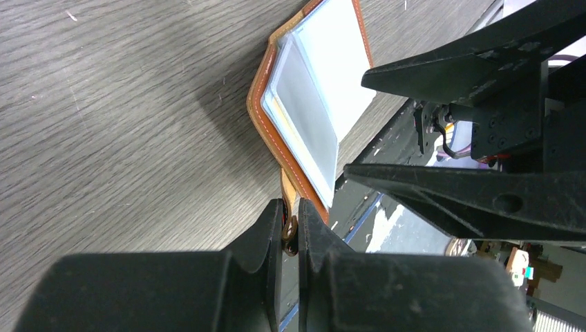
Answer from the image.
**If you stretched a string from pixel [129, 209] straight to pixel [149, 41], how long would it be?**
7.7 cm

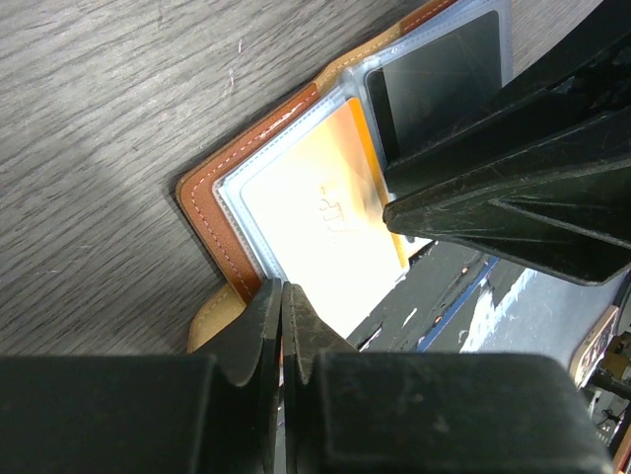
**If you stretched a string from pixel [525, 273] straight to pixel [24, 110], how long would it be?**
34.9 cm

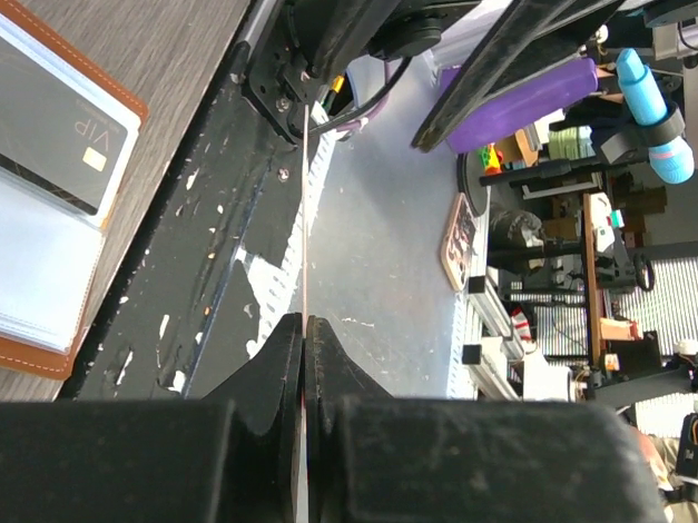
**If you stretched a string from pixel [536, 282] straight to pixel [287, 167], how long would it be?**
378.0 cm

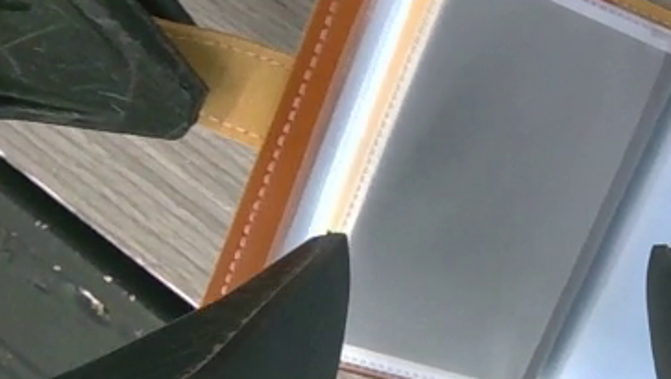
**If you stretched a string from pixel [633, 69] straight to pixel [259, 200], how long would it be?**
8.2 cm

